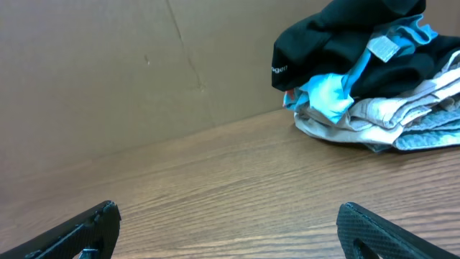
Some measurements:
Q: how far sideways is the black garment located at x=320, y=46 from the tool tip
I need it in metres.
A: right: 0.138 m
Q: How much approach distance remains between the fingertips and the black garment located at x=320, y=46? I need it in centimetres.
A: approximately 30.3 cm
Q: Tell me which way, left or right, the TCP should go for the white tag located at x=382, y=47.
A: right
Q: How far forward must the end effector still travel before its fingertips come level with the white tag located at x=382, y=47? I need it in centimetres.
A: approximately 29.8 cm
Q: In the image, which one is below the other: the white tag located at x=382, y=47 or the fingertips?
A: the fingertips
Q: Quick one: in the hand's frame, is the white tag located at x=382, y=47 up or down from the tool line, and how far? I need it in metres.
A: up: 0.038 m
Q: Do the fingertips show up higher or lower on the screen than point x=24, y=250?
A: higher
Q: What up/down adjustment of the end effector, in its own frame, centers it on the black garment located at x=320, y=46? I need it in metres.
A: up: 0.038 m
